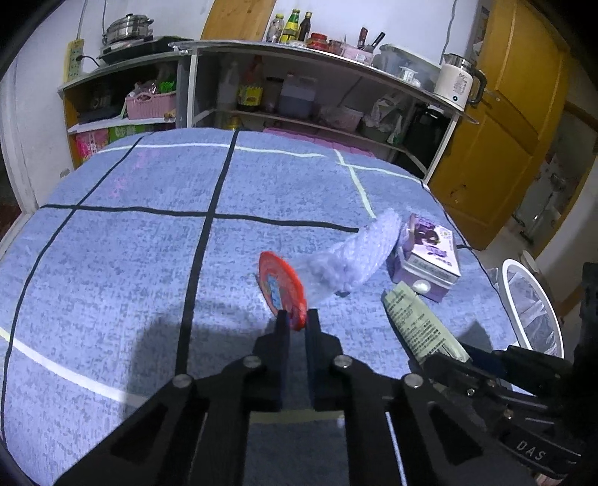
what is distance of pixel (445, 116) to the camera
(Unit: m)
Approximately 0.863m.

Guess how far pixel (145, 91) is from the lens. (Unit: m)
Approximately 0.545m.

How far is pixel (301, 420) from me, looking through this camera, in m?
Approximately 0.100m.

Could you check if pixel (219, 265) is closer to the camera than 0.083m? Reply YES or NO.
NO.

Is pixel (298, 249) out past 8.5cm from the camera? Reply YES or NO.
YES.

